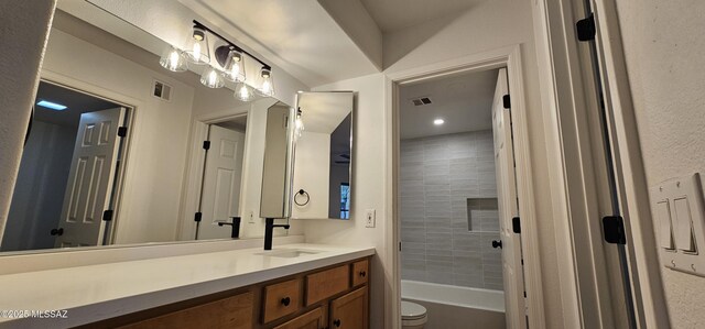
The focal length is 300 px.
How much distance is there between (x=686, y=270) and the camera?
389 millimetres

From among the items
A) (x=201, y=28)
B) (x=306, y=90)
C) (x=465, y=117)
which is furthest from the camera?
(x=465, y=117)

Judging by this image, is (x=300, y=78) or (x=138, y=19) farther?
(x=300, y=78)

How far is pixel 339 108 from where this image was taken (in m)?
2.25

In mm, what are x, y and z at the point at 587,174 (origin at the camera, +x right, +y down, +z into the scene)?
(869, 37, 1108)

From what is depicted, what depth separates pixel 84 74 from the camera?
1.13m

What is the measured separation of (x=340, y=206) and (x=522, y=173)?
1146 millimetres

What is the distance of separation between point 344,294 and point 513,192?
1131 millimetres

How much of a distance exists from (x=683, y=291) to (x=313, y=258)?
1.16 m

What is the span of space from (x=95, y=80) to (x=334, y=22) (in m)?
1.10

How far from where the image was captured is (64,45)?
108 centimetres

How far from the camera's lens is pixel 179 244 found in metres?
1.37

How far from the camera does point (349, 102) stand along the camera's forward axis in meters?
2.22

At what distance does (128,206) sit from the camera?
4.02 feet

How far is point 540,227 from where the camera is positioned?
1558 millimetres

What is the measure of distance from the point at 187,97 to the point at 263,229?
896 mm

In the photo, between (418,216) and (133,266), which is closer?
(133,266)

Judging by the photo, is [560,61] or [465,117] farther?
[465,117]

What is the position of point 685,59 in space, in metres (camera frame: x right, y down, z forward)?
(0.43, -0.13, 0.38)

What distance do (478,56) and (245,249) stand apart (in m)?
1.81

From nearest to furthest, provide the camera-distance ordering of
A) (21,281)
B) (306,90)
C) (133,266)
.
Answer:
1. (21,281)
2. (133,266)
3. (306,90)

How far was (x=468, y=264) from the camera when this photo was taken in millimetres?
3719

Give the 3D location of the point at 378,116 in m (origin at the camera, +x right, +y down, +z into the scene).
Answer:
(0.18, -0.34, 2.11)
